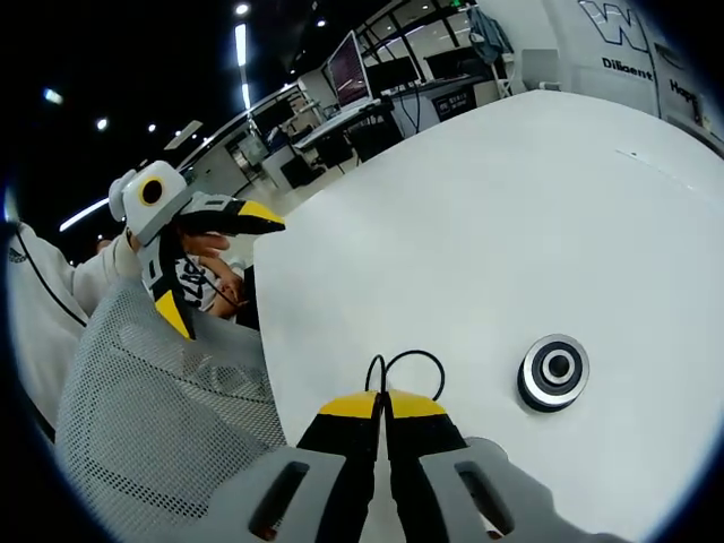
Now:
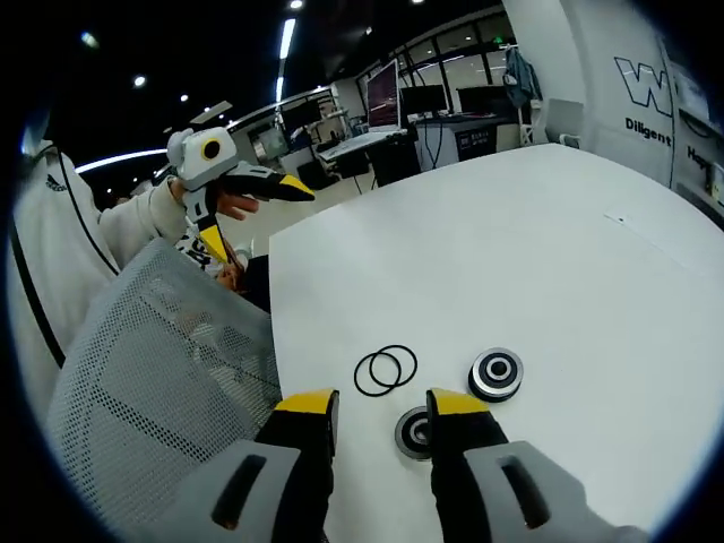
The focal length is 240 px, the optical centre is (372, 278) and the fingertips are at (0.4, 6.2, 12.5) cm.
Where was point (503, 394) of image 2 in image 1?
[566, 401]
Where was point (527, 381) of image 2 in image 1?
[592, 378]
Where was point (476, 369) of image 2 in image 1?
[528, 370]
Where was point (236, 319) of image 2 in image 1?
[225, 347]
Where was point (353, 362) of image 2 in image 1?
[362, 380]
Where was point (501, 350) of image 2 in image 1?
[558, 337]
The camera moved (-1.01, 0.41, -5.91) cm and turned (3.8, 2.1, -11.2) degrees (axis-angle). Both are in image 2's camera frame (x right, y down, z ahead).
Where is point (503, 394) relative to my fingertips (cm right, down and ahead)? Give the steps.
In image 1: (566, 401)
Lens distortion: too large to triangulate
Depth by eye ~ 14.0 cm
Right of the camera ~ 9.5 cm
Down from the camera ~ 8.4 cm
Offset = (right, down, depth) - fingertips = (9.5, 8.4, 14.0) - (0.4, 6.2, 12.5) = (9.1, 2.2, 1.5) cm
Between the fingers? no
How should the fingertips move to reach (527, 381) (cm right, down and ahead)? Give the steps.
In image 1: (592, 378)
Lens distortion: too large to triangulate
Depth by eye ~ 15.3 cm
Right of the camera ~ 12.7 cm
Down from the camera ~ 8.5 cm
Offset = (right, down, depth) - fingertips = (12.7, 8.5, 15.3) - (0.4, 6.2, 12.5) = (12.3, 2.3, 2.8) cm
Between the fingers? no
